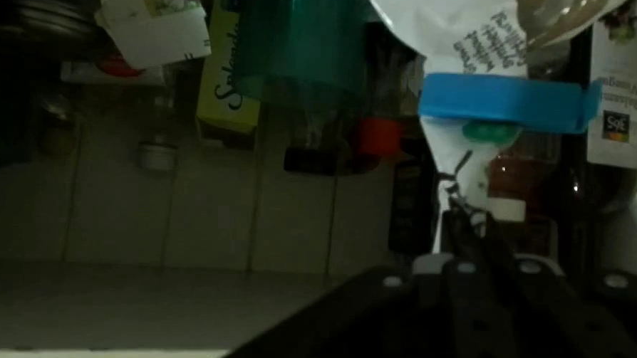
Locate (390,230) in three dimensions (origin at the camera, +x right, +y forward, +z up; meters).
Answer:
(0.075, 0.542, -0.055)

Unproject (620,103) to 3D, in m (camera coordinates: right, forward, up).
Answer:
(0.200, 0.330, 0.050)

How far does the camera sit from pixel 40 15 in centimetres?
29.1

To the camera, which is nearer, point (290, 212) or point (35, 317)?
point (35, 317)

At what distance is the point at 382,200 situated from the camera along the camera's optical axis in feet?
1.80

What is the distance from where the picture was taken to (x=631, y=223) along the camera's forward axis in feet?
1.11

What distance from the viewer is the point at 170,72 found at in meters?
0.44

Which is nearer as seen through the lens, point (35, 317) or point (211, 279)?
point (35, 317)

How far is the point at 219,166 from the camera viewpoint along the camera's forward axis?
50.7 cm

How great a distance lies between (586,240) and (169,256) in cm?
35.5

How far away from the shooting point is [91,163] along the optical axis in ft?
1.60

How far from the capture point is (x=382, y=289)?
0.375ft

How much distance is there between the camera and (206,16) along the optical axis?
17.29 inches

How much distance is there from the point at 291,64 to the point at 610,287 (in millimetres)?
238

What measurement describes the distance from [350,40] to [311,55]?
0.109 ft

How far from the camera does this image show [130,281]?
0.39 meters

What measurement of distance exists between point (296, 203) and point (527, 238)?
0.24 metres

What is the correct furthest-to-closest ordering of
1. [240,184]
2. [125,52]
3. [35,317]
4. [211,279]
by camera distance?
[240,184] > [211,279] > [125,52] > [35,317]

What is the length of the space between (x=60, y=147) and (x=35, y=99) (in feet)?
0.21

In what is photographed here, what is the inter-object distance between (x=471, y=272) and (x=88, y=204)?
436 millimetres

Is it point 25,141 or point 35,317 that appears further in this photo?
point 25,141

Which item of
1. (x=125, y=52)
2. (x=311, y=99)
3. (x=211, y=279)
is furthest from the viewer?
(x=211, y=279)

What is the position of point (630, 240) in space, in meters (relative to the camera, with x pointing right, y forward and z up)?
(0.214, 0.340, -0.043)
